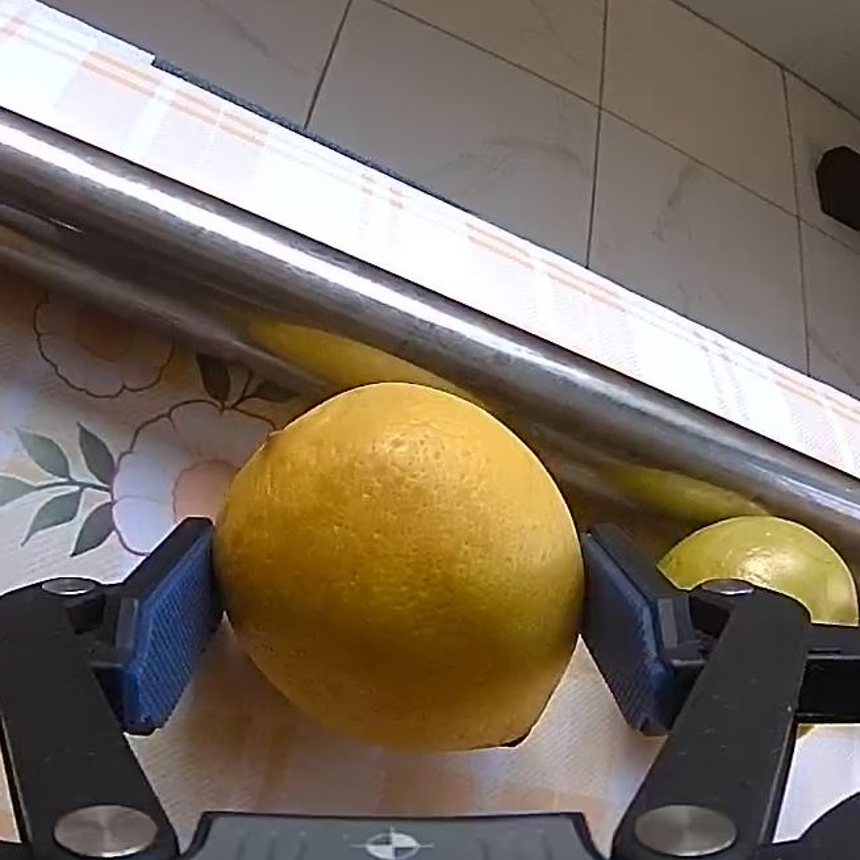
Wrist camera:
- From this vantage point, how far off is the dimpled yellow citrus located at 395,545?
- 12.2 cm.
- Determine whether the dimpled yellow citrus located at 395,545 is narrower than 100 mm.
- Yes.
